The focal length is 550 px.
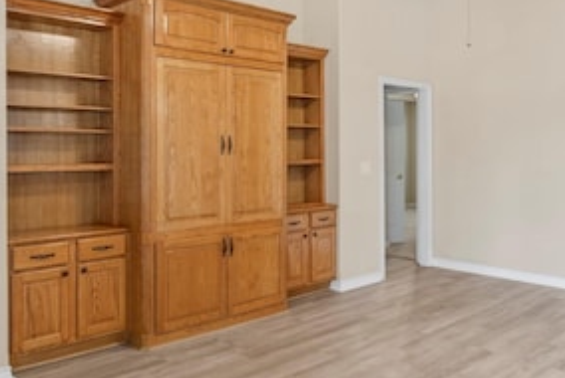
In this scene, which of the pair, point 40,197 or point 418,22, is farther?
point 418,22

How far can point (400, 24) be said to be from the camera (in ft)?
19.5

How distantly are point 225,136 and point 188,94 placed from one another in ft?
1.53

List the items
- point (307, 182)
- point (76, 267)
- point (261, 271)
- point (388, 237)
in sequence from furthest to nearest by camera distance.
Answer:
point (388, 237), point (307, 182), point (261, 271), point (76, 267)

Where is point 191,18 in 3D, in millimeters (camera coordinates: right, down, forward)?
(-671, -1300, 4138)

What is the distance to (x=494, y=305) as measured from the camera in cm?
487

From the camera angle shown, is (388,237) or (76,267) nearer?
(76,267)

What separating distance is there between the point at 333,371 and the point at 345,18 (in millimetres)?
3372

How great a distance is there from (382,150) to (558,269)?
2.14 metres

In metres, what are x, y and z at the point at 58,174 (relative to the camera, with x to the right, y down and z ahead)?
(-1.63, -0.13, 4.21)

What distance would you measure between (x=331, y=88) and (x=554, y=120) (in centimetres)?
228

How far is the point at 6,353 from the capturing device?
11.7 feet

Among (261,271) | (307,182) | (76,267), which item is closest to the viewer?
(76,267)

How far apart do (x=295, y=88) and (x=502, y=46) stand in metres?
2.30

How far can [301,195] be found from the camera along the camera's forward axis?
5.76 metres

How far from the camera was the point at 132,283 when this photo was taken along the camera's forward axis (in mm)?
4127

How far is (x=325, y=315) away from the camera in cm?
476

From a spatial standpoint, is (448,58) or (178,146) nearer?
(178,146)

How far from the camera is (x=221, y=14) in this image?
4314 mm

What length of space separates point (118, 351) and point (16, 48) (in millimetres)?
2238

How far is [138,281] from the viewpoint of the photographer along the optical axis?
4.07 metres

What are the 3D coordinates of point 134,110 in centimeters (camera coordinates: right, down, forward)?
(-106, -59, 406)

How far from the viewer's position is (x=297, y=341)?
13.6 ft
